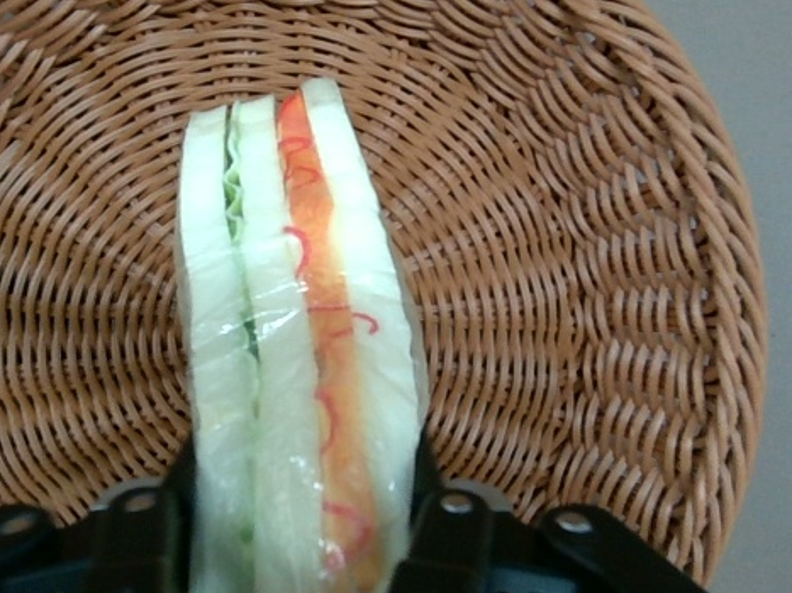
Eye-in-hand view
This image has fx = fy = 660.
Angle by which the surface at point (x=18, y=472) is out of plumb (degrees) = 86 deg
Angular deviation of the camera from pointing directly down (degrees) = 9 deg
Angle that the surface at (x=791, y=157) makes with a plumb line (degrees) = 90 deg
